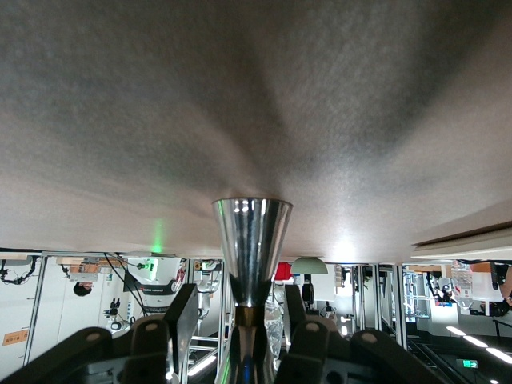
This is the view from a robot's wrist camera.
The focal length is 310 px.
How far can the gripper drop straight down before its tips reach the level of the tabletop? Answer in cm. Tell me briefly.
The fingertips are 4.9 centimetres off the tabletop.
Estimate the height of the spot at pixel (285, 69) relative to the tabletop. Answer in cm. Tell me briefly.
The spot at pixel (285, 69) is 0.0 centimetres above the tabletop.
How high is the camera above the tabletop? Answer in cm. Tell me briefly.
The lens's height over the tabletop is 3.0 centimetres.
